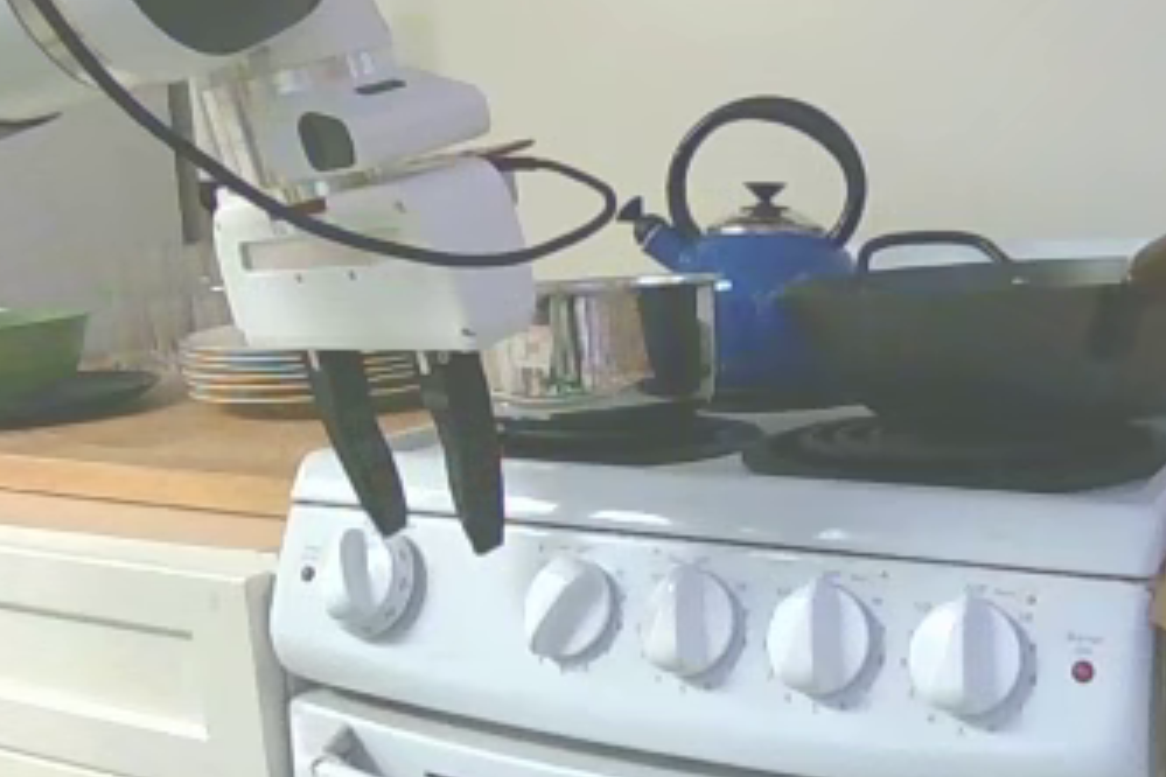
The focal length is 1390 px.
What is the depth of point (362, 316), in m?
0.603
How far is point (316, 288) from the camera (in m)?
0.620
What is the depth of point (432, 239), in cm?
54.3
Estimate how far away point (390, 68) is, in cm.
59.1
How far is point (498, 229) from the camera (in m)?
0.560
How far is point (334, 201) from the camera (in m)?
0.568
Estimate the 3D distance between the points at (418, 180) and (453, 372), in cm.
9.3
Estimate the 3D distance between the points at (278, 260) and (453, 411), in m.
0.117
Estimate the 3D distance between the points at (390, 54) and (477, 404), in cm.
15.6
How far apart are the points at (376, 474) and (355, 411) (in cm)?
3.3
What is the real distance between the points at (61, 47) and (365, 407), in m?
0.231
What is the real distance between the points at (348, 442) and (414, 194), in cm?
17.1
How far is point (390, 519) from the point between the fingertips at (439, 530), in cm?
3.2
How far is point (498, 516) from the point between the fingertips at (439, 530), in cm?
4.1
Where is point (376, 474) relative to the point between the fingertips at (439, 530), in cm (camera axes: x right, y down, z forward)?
-3.3, -2.5, 1.1
